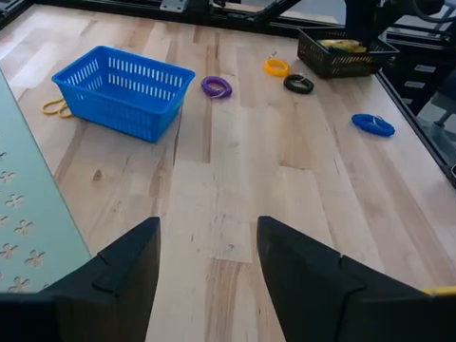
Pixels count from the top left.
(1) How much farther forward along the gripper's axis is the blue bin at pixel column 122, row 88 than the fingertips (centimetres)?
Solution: 37.7 cm
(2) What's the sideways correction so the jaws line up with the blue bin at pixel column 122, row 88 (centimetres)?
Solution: left by 10.3 cm
